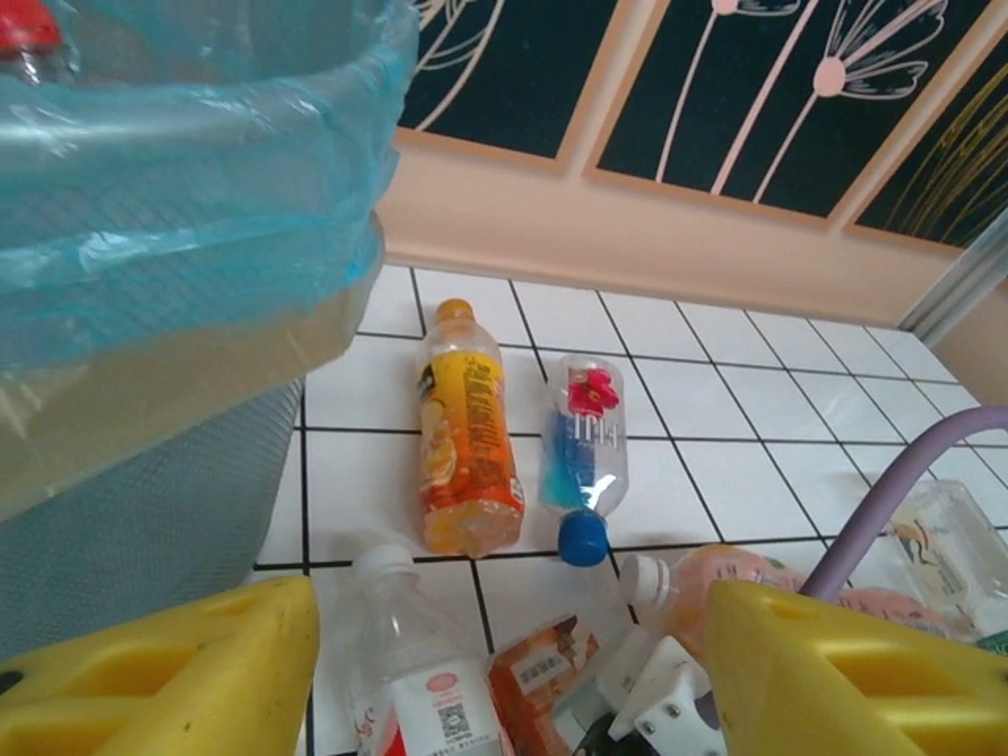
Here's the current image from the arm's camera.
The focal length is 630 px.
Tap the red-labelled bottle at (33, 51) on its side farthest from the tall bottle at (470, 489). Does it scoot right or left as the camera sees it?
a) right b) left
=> a)
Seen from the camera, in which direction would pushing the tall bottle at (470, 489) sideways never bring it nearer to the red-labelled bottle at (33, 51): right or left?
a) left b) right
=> b)
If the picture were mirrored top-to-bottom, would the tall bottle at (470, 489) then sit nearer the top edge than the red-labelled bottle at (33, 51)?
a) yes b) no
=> a)
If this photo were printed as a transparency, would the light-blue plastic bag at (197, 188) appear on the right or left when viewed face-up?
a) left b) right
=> a)
